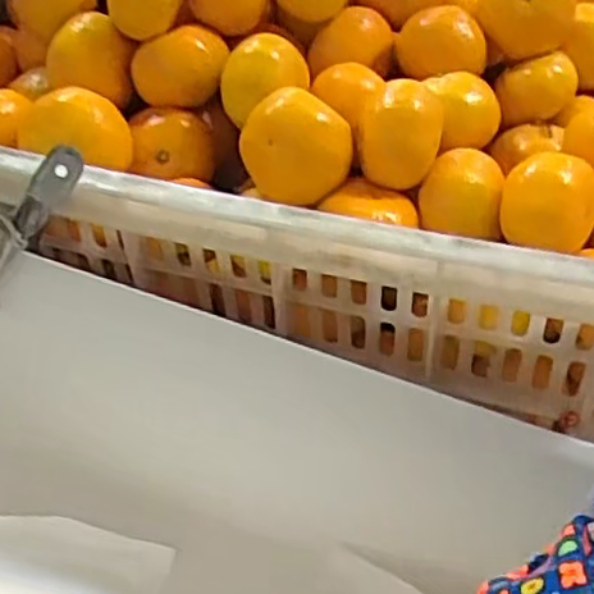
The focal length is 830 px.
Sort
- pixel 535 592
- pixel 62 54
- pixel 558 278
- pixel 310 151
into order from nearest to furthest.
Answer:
pixel 535 592 → pixel 558 278 → pixel 310 151 → pixel 62 54

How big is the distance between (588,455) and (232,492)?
0.24m

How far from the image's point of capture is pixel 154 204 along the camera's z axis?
0.47 metres

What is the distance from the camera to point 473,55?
565 millimetres

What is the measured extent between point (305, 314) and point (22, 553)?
25.1 cm

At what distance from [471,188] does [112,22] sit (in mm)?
250

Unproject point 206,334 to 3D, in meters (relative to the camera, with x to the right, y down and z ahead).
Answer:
(-0.051, 0.021, 0.476)

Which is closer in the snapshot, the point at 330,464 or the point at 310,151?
the point at 310,151

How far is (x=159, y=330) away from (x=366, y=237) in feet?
0.45

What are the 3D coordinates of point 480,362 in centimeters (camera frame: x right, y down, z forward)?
(11.3, 4.0, 50.4)

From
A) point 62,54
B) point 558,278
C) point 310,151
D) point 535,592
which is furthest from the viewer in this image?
point 62,54

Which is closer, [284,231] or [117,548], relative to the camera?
[284,231]

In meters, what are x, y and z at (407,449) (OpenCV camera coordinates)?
(0.065, 0.090, 0.487)

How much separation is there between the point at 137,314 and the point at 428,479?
198mm

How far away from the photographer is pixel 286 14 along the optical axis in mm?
560

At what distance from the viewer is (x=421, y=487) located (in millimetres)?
502

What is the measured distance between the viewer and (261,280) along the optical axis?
512mm

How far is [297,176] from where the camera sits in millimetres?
484

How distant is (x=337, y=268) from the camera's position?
46.5 cm

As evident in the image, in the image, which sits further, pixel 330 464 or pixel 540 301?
pixel 330 464

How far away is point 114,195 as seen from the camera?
476mm

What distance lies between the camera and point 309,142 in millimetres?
463

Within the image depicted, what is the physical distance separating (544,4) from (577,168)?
15.1cm
